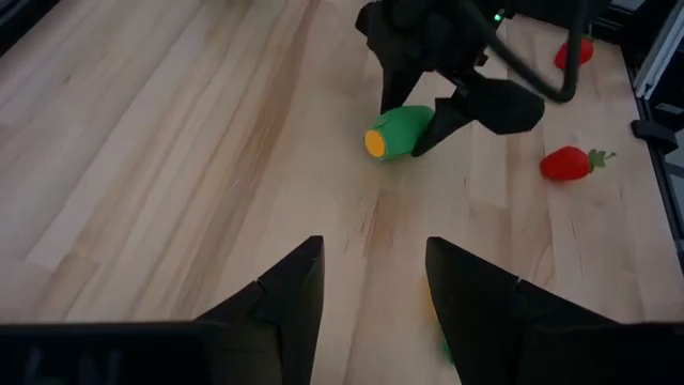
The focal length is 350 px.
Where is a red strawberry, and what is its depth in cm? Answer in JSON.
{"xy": [569, 165], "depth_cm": 37.2}
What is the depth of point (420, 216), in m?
0.337
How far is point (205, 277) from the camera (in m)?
0.275
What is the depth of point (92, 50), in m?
0.355
